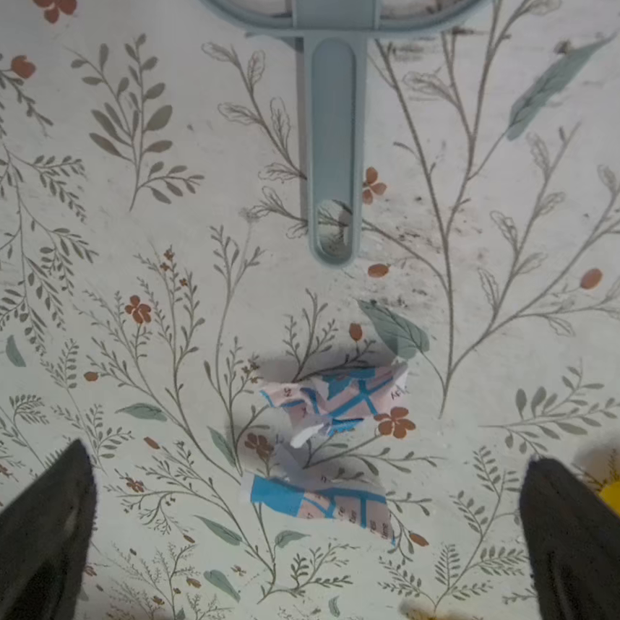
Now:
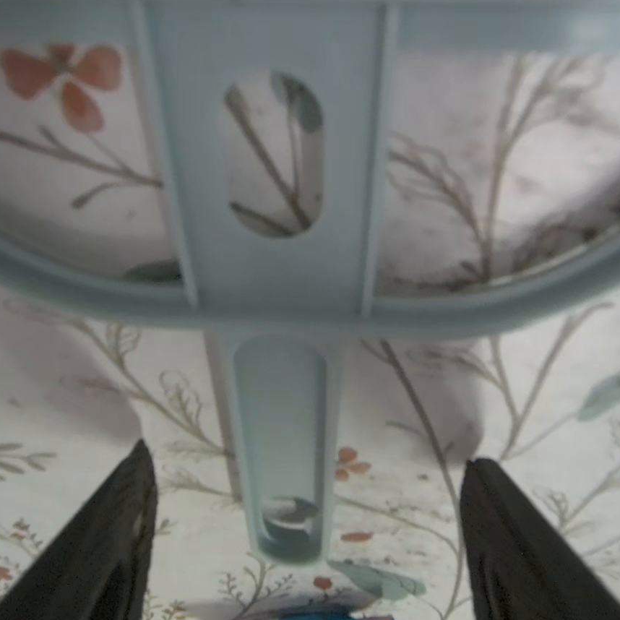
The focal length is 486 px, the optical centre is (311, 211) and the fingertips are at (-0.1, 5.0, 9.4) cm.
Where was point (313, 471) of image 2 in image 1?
[348, 178]
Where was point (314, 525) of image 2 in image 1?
[348, 236]
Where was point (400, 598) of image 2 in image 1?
[411, 356]
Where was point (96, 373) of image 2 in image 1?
[237, 100]
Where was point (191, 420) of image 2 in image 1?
[283, 142]
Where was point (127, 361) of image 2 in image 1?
[255, 90]
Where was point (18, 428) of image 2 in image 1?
[188, 151]
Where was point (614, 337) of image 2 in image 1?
[516, 62]
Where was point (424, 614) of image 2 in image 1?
[430, 382]
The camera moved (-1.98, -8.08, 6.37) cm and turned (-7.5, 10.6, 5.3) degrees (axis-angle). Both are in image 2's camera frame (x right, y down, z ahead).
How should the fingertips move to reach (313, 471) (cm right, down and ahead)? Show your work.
In image 1: (348, 178)
Lens distortion: small
Corrected for the turn = (348, 178) rotated by (7.5, -10.6, -5.3) degrees = (251, 114)
Shift in y = 114 − 471 = -357 px
Pixels from centre = 114 − 211 = -97 px
Depth = (focal length × move down − pixels from centre × move ahead) ÷ shift = (486 × (-8.08) − (-97) × 6.37) ÷ (-357) = (-3926.88 − (-617.89)) ÷ (-357) = -3308.99 ÷ (-357) = 9.3 cm
Right of the camera ≈ 0.0 cm
Down from the camera ≈ 4.6 cm
Offset = (right, down, depth) − fingertips = (0.0, 4.6, 9.3) − (-0.1, 5.0, 9.4) = (0.1, -0.4, -0.1) cm
Would the fingertips close on that exact spot? yes
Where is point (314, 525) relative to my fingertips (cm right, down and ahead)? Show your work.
In image 1: (348, 236)
Lens distortion: small
Corrected for the turn = (348, 236) rotated by (7.5, -10.6, -5.3) degrees = (257, 173)
Shift in y = 173 − 525 = -352 px
Pixels from centre = 173 − 211 = -38 px
Depth = (focal length × move down − pixels from centre × move ahead) ÷ shift = (486 × (-8.08) − (-38) × 6.37) ÷ (-352) = (-3926.88 − (-242.06)) ÷ (-352) = -3684.82 ÷ (-352) = 10.5 cm
Right of the camera ≈ 0.1 cm
Down from the camera ≈ 6.4 cm
Offset = (right, down, depth) − fingertips = (0.1, 6.4, 10.5) − (-0.1, 5.0, 9.4) = (0.2, 1.4, 1.1) cm
Would the fingertips close on that exact spot? maybe
